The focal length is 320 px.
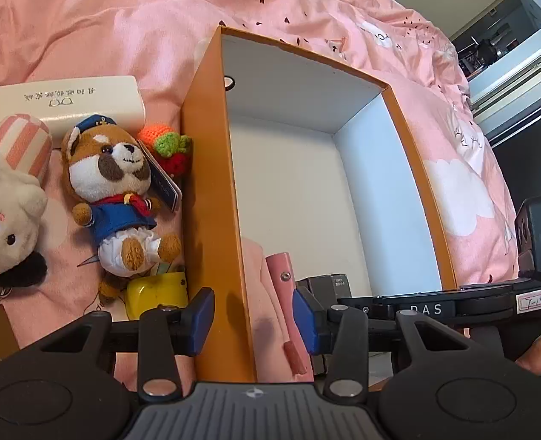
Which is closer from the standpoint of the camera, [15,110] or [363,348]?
[363,348]

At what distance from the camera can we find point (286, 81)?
1.035 feet

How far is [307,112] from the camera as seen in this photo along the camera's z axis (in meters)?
0.371

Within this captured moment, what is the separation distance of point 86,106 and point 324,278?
0.252m

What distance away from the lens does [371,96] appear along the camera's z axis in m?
0.352

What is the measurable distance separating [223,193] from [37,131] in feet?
0.454

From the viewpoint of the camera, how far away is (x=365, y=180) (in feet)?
1.234

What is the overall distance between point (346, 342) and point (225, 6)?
0.496 meters

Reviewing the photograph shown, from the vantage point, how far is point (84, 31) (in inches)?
10.10

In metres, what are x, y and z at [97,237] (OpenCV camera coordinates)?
(-0.119, 0.012, 0.195)

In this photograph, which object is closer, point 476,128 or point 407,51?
point 476,128

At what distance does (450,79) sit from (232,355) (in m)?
1.136

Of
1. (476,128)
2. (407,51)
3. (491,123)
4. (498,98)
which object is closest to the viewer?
(476,128)

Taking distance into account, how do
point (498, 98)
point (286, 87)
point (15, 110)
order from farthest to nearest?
point (498, 98) > point (286, 87) > point (15, 110)

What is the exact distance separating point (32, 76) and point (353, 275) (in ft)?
1.320

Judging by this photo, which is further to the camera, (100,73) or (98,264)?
(100,73)

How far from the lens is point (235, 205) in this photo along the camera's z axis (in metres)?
0.182

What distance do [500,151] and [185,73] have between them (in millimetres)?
2142

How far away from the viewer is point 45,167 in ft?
0.599

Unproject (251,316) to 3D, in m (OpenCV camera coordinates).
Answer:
(-0.011, 0.058, 0.186)

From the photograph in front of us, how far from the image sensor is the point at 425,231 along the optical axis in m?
0.297

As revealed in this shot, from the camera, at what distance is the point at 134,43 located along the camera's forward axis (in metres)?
0.284

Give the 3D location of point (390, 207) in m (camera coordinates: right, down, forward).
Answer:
(0.136, -0.014, 0.341)
